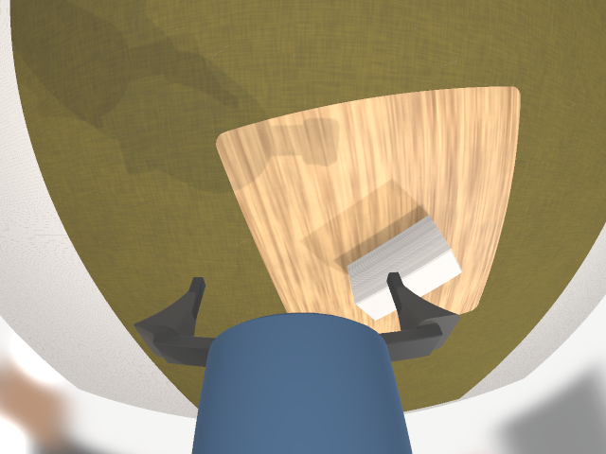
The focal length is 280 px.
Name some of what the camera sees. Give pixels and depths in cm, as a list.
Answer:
- block [407,257]: 23.1 cm

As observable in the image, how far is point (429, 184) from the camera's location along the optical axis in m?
0.226

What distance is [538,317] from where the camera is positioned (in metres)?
0.405

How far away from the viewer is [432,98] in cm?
18.1

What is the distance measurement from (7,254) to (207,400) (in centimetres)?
290.2

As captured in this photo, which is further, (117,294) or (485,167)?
(117,294)

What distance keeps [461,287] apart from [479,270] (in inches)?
1.32

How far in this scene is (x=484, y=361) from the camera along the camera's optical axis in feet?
1.626

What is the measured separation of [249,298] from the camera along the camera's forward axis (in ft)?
1.008

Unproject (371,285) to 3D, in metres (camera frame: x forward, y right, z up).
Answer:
(0.239, 0.062, -0.053)

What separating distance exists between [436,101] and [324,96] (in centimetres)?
8.9

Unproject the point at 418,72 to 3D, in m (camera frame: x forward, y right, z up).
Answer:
(0.170, 0.086, 0.115)

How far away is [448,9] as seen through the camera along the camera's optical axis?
13.8 cm

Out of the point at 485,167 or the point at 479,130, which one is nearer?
the point at 479,130

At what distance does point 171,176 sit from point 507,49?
0.308 metres

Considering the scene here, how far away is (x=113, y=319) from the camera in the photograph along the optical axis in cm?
181.1

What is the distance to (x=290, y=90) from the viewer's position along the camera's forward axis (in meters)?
0.179

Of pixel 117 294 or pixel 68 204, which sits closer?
pixel 68 204
